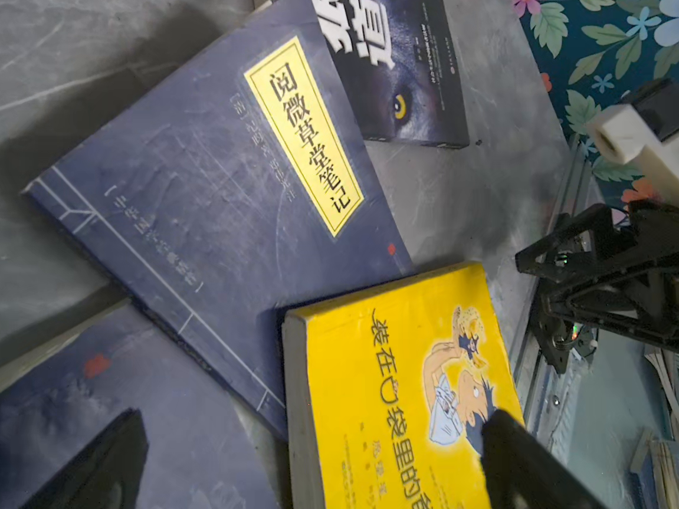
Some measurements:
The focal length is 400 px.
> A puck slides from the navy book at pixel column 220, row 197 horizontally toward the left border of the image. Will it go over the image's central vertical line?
No
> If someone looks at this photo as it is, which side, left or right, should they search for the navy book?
Left
